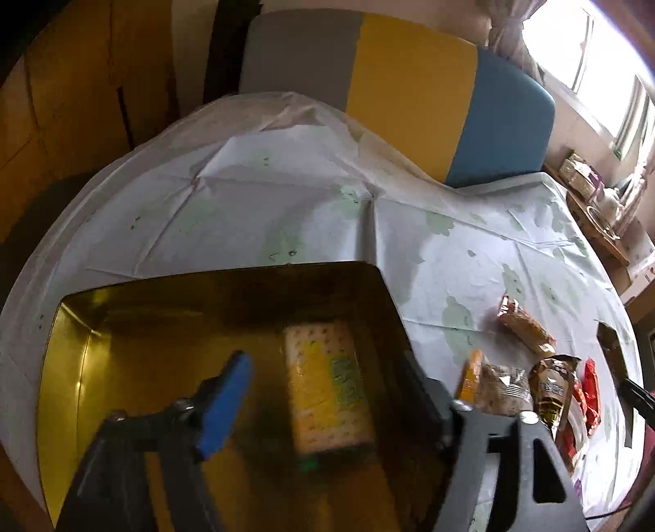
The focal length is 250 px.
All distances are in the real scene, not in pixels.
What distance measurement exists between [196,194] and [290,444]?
29.0 centimetres

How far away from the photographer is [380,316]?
0.160 m

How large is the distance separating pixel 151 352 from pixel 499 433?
0.722 ft

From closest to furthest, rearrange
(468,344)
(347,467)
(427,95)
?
(347,467), (468,344), (427,95)

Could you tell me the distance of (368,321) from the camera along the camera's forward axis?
0.567ft

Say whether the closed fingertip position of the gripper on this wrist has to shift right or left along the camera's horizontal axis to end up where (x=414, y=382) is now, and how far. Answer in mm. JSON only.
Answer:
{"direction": "right", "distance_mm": 32}

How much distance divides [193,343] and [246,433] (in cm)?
7.9

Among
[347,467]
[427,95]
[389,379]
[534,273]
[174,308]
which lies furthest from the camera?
[427,95]

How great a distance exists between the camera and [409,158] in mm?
696

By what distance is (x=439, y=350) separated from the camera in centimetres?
19.4

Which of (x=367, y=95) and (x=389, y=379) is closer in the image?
(x=389, y=379)

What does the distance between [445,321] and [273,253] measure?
0.562 feet

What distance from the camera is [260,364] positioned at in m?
0.167

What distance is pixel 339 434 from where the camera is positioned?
0.428ft

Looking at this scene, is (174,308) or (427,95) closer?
(174,308)

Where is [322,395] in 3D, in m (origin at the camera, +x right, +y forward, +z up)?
(0.000, 0.143, -0.066)

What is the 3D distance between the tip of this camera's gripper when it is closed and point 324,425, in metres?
0.047

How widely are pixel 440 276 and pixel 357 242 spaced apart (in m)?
0.093

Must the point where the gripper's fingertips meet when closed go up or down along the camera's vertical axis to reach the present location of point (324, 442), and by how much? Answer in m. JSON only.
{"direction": "down", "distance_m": 0.056}

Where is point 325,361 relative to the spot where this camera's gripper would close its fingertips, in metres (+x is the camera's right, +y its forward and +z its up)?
(0.003, 0.026, -0.014)

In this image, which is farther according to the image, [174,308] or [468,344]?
[468,344]

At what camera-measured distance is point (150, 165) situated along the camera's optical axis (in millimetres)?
328

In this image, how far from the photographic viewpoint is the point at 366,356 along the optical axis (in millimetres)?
162

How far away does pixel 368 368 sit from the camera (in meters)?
0.157

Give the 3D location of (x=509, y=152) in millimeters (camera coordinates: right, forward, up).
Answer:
(626, 580, 448)

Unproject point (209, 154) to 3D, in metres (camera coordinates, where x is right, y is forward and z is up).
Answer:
(-0.168, 0.314, 0.197)

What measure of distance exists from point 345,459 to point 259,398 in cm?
6.8
